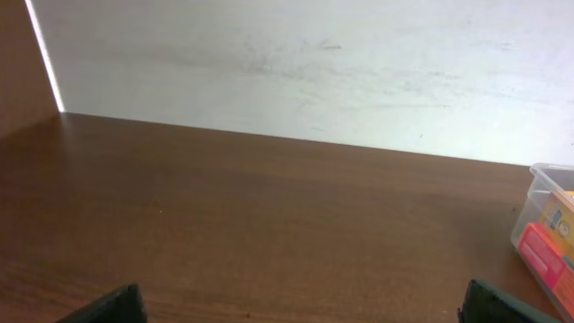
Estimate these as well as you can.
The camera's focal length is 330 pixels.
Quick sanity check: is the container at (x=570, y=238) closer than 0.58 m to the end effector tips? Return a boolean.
true
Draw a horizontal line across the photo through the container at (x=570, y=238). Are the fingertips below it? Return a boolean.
true
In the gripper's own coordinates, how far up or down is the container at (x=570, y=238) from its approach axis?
0.119 m down
